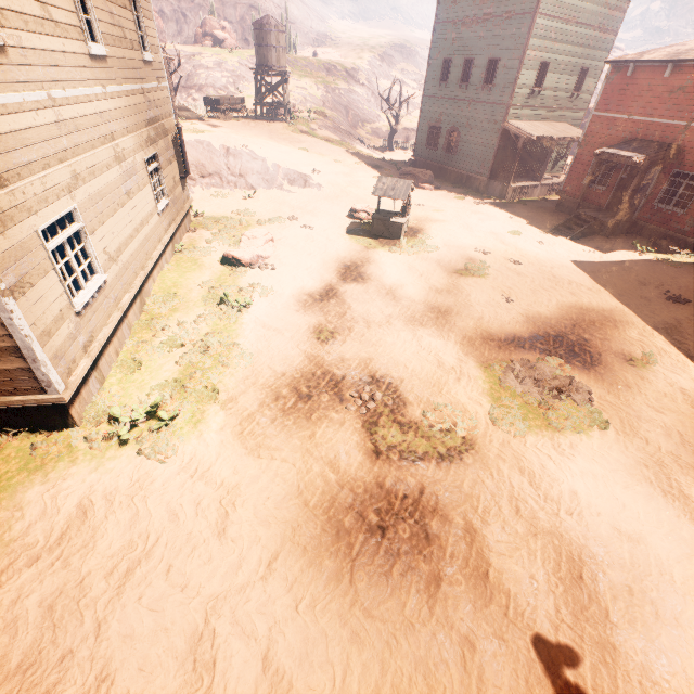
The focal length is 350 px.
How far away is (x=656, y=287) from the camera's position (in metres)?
13.1

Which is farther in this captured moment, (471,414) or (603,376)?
(603,376)

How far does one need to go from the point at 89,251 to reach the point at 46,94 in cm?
262

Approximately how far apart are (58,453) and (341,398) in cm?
526

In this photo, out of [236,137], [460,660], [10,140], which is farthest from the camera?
[236,137]

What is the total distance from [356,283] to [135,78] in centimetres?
860

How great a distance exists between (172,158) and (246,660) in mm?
14963

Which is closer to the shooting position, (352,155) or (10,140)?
(10,140)

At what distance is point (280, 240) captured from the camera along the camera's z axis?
48.4 feet

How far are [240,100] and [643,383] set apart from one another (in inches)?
1324

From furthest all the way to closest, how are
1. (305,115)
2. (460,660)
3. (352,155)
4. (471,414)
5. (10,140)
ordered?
(305,115) → (352,155) → (471,414) → (10,140) → (460,660)

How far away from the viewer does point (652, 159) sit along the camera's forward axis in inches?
587

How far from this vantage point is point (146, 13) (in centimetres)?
1106

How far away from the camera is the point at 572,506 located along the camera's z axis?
597 centimetres

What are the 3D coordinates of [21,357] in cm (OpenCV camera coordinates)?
(-505, 16, 538)

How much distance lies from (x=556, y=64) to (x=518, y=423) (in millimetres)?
24529

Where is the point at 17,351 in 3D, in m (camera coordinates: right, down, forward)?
(-5.03, 0.07, 5.30)

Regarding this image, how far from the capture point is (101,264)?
746 cm

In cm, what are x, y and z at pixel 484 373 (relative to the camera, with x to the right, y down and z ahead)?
(338, 65, 855)

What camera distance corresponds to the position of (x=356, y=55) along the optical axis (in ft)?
191

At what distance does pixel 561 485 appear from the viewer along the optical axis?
6270 mm

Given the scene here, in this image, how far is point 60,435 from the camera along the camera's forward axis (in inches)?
253

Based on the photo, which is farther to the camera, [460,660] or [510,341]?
[510,341]
